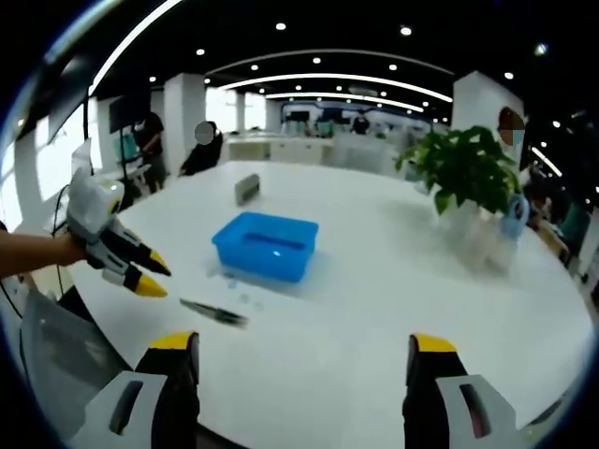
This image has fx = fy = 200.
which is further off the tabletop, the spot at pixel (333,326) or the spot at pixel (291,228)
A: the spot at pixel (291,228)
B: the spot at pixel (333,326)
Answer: A
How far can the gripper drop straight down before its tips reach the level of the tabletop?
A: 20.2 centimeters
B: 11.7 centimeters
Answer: B
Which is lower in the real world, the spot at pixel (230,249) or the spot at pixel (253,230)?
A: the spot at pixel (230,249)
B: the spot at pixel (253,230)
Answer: B
